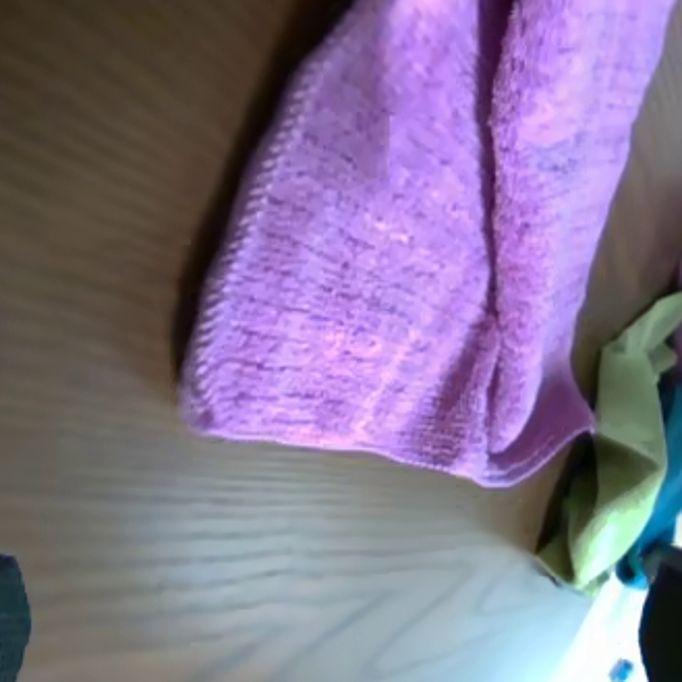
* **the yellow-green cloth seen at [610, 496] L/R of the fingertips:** right
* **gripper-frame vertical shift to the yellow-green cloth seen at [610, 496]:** 193 millimeters down
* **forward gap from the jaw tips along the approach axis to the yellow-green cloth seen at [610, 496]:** 269 millimeters
